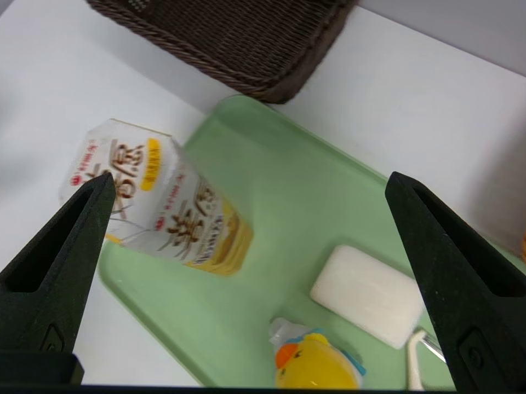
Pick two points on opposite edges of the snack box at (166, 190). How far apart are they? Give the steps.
Physical span ~ 5.6 cm
Endpoints: (140, 251), (183, 152)
Apparent span = sqrt((183 - 140)**2 + (251 - 152)**2) = 108 px
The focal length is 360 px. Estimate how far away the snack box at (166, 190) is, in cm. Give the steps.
Distance from the camera = focal length * physical span / apparent span = 360 * 5.6 / 108 = 18.7 cm
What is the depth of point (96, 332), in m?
0.39
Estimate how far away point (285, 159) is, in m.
0.38
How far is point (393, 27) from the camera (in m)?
0.40
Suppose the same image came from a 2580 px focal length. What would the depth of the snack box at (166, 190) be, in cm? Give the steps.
Distance from the camera = focal length * physical span / apparent span = 2580 * 5.6 / 108 = 133.8 cm
